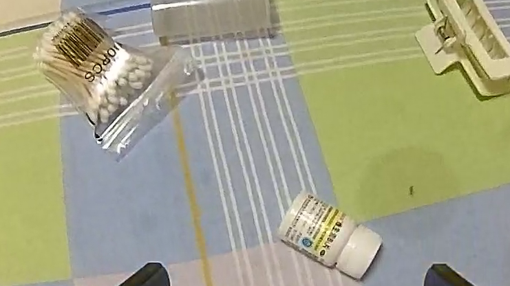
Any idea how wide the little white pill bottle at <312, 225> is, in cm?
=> 2.6 centimetres
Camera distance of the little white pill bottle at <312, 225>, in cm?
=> 24.2 centimetres
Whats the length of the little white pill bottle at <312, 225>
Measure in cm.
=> 4.8 centimetres
